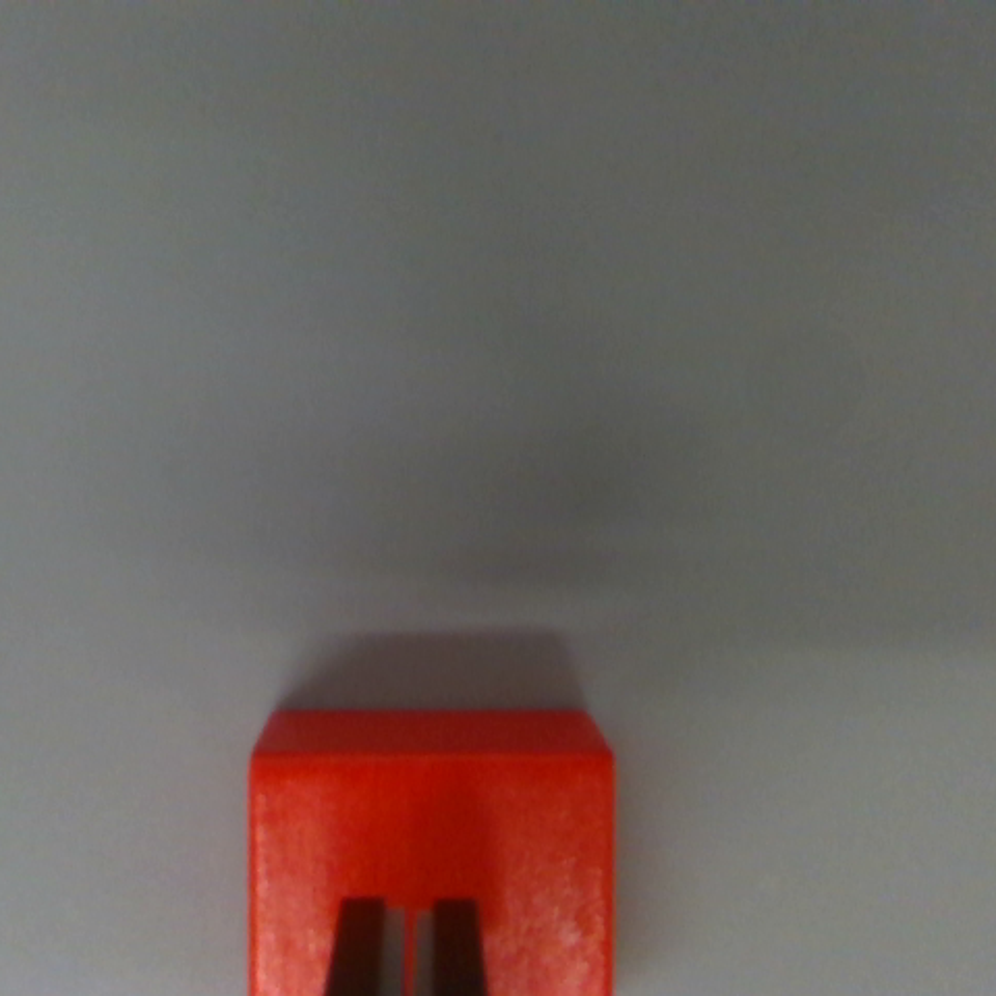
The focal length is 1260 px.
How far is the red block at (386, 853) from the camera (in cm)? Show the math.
Real span ≈ 4.3 cm
Edge pixels: (250, 853), (611, 853)
Span in the image = 611 − 250 = 361 px
Distance = focal length × real span / span in the image = 1260 × 4.3 / 361 = 15.0 cm
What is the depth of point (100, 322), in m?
0.164
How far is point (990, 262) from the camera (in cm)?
16.5
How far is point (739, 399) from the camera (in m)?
0.166
